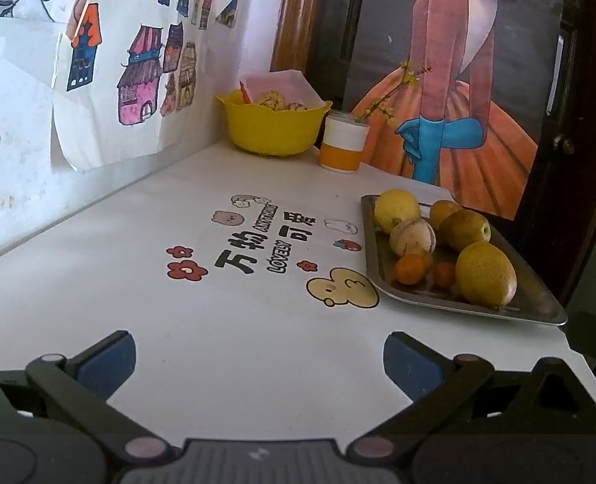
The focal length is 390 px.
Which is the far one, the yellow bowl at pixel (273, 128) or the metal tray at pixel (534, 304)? yellow bowl
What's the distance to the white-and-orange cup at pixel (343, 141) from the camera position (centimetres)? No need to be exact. 67
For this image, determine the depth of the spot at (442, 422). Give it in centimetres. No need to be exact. 7
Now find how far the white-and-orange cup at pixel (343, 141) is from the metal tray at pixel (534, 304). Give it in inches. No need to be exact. 17
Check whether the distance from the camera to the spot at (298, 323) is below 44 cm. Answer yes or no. Yes
